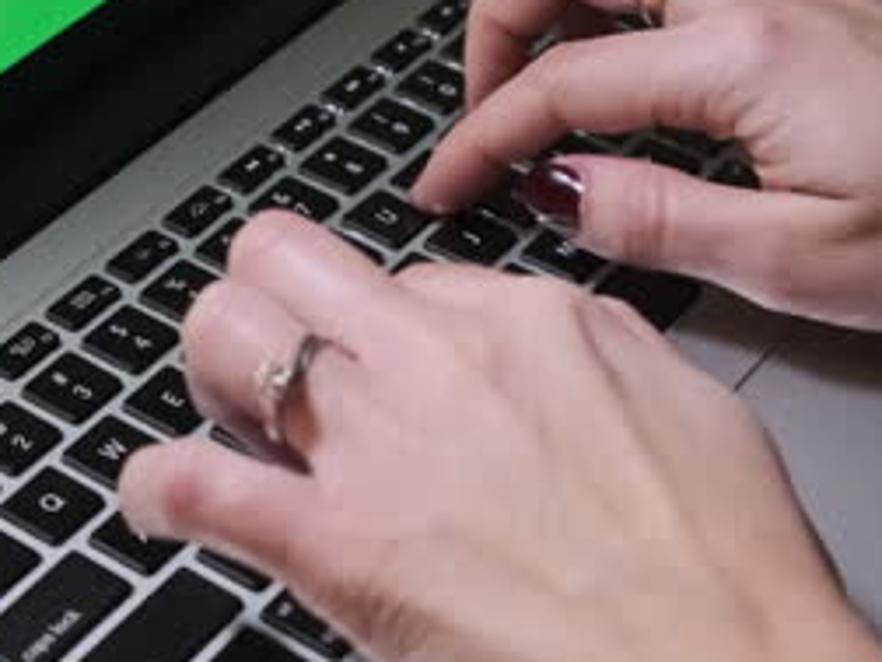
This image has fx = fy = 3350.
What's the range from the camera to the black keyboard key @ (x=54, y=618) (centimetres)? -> Roughly 57.4 cm.
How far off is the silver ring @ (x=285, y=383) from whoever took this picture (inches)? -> Roughly 21.9 in from the viewpoint.
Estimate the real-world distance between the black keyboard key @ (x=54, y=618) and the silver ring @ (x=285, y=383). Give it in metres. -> About 0.059 m apart.
